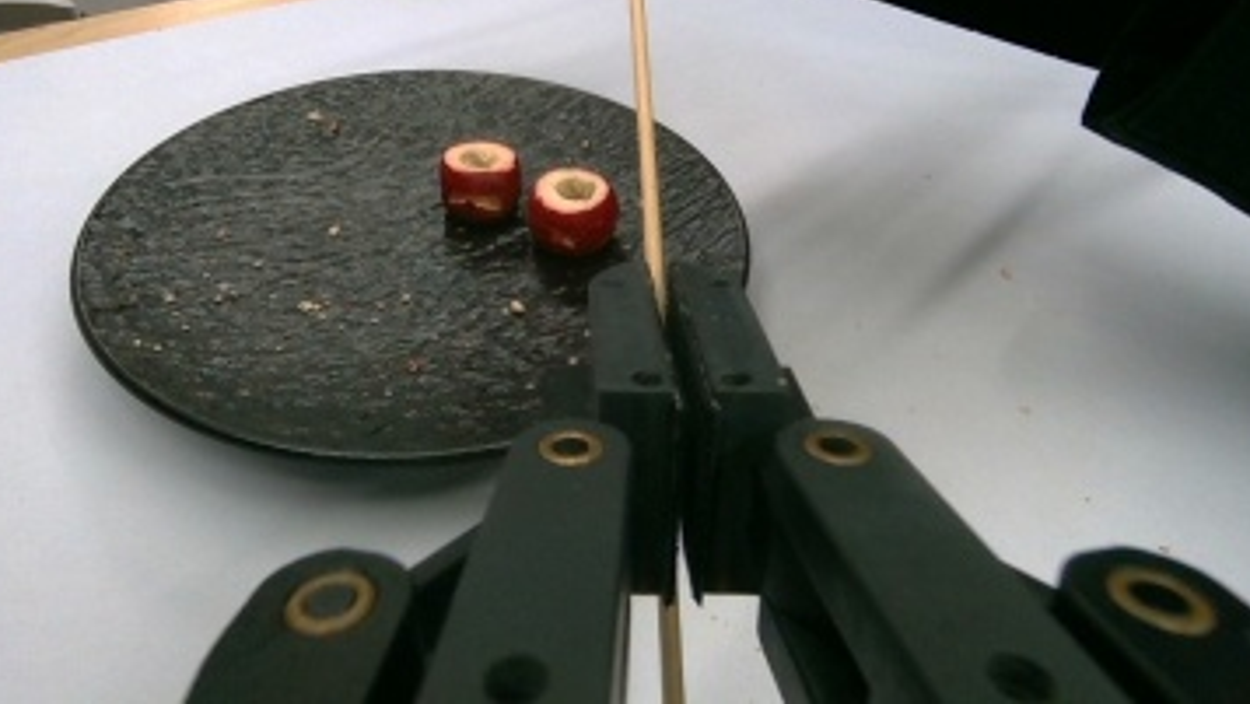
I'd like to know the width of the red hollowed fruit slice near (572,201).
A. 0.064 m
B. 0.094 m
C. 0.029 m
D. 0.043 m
C

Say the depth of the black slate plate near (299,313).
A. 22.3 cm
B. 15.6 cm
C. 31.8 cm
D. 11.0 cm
A

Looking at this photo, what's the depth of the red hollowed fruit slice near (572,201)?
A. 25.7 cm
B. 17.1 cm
A

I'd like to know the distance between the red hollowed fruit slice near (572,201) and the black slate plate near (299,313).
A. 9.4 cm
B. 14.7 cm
A

